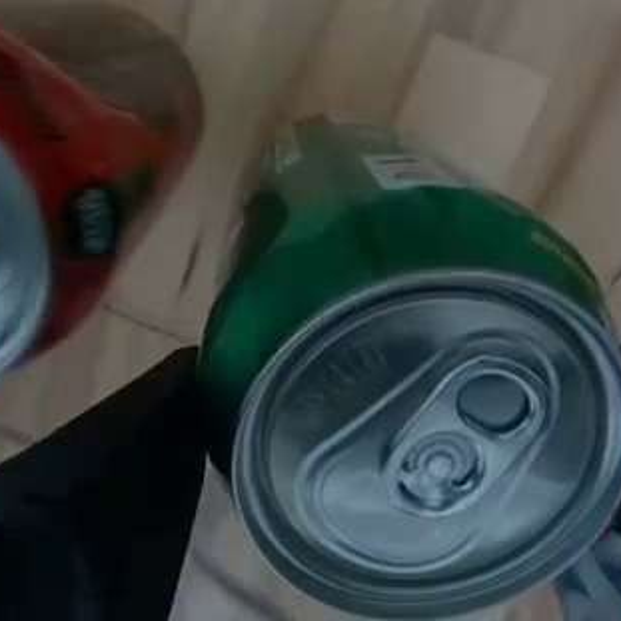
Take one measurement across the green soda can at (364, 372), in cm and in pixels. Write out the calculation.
Physical size ≈ 6.4 cm
Opposite edges: (216, 299), (620, 500)
Size in pixels = √((620 - 216)² + (500 - 299)²) = 451 px
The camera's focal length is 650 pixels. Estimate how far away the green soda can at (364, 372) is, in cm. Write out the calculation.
Distance from the camera = focal length · physical size / size in pixels = 650 · 6.4 / 451 = 9.2 cm
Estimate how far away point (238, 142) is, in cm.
21.4
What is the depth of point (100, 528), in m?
0.065
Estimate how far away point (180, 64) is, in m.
0.195
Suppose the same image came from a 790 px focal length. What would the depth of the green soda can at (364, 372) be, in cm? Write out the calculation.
Distance from the camera = focal length · physical size / size in pixels = 790 · 6.4 / 451 = 11.2 cm
